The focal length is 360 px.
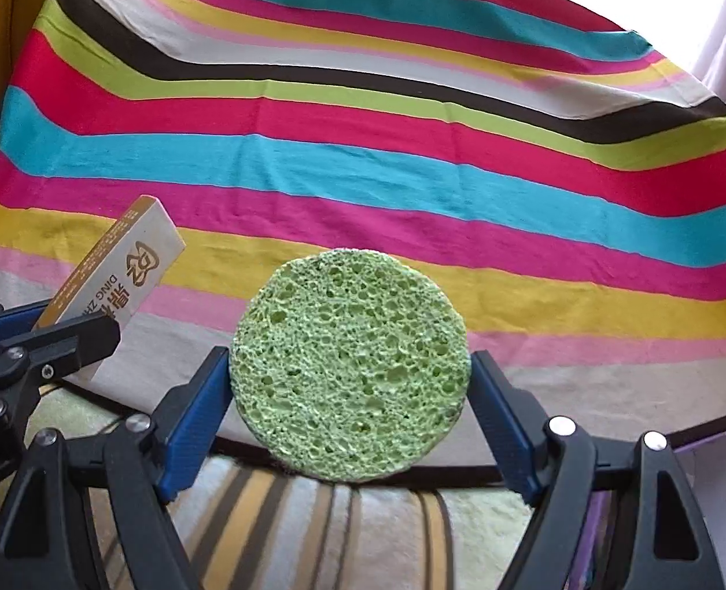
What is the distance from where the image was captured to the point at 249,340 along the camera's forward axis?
0.11 metres

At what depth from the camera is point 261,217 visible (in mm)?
233

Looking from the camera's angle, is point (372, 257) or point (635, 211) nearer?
point (372, 257)

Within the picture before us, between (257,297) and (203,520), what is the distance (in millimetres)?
104

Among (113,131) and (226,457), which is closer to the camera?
(226,457)

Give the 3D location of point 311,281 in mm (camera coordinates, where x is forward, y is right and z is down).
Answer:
(118, -17, -5)

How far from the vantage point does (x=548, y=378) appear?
199 millimetres

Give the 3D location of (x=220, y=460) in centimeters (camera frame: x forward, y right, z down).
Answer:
(16.0, -7.3, 8.8)

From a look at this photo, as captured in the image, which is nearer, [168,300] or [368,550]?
[368,550]

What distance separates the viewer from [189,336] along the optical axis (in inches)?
7.39

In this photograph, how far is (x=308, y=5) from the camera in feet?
1.31

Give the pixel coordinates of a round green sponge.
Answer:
(351, 366)

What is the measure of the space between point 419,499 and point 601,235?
265 millimetres

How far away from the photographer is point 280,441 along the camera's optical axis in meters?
0.10

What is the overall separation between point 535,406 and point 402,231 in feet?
0.56

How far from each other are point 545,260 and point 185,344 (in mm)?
252

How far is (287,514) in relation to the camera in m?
0.14

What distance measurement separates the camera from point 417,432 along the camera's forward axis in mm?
99
